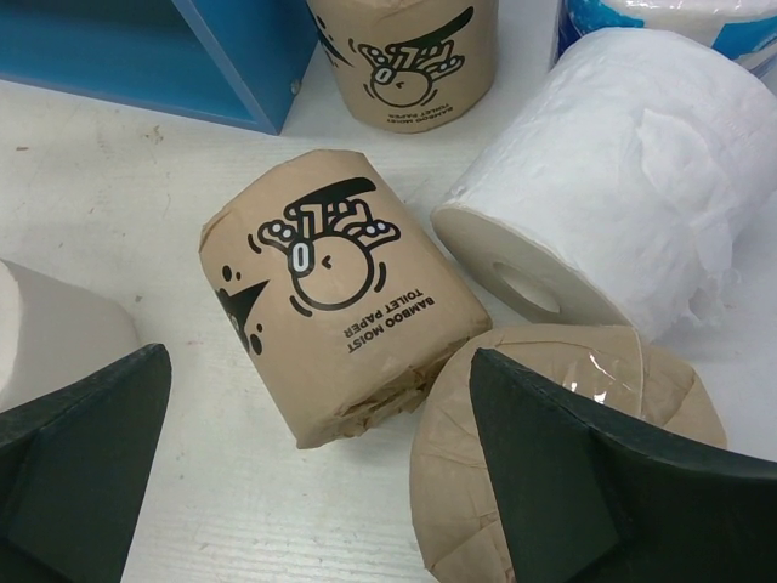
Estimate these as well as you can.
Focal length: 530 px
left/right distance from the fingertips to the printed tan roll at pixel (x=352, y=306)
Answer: Approximately 1.3 cm right.
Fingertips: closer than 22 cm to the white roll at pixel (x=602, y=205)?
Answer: yes
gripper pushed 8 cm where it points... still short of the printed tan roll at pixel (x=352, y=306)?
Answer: no
